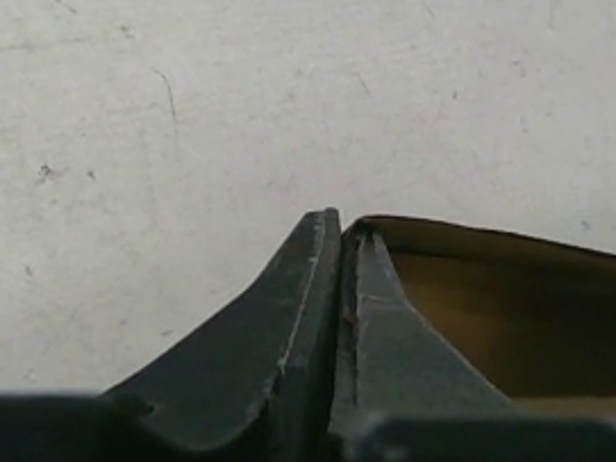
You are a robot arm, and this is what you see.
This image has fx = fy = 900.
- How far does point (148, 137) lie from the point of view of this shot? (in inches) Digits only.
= 10.1
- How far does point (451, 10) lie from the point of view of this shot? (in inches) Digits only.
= 12.9
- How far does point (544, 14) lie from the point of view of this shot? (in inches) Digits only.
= 13.7
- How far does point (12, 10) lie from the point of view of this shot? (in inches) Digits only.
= 10.3
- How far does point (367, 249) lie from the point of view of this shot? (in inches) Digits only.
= 5.0
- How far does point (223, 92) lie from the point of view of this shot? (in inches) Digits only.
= 10.7
